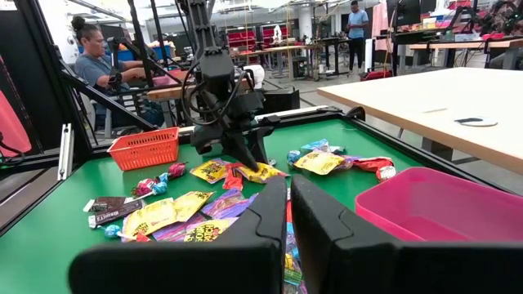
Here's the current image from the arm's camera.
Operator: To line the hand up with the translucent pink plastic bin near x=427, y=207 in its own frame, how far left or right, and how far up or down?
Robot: Aligning the claw with the translucent pink plastic bin near x=427, y=207 in gripper coordinates takes 20.6 cm right and 13.8 cm down.
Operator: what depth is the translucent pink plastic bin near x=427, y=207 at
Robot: Maybe 34.4 cm.
